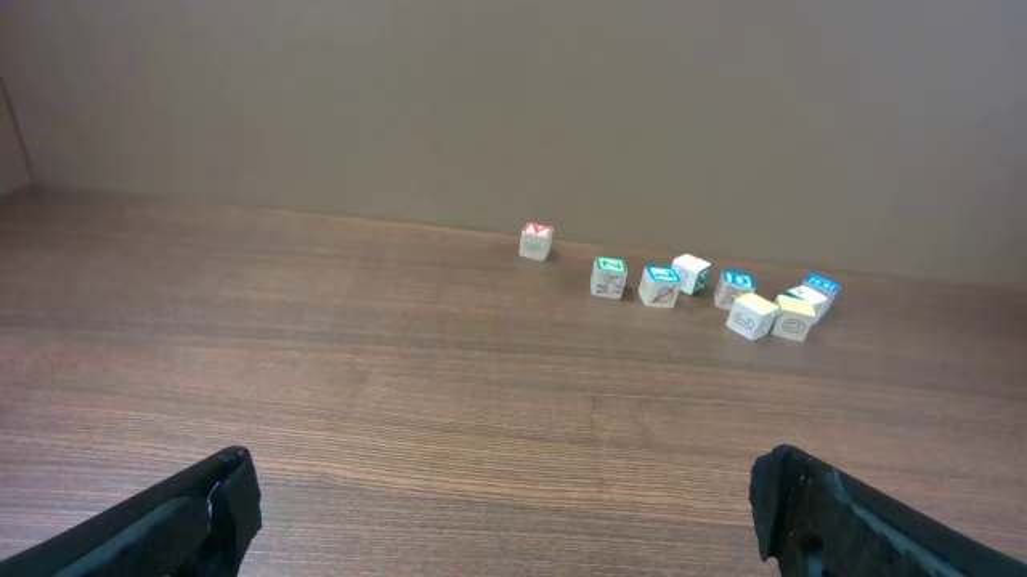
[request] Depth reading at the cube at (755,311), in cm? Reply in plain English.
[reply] Close to 47.4 cm.
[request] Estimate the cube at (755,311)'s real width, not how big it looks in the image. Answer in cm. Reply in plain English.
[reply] Something like 3.8 cm.
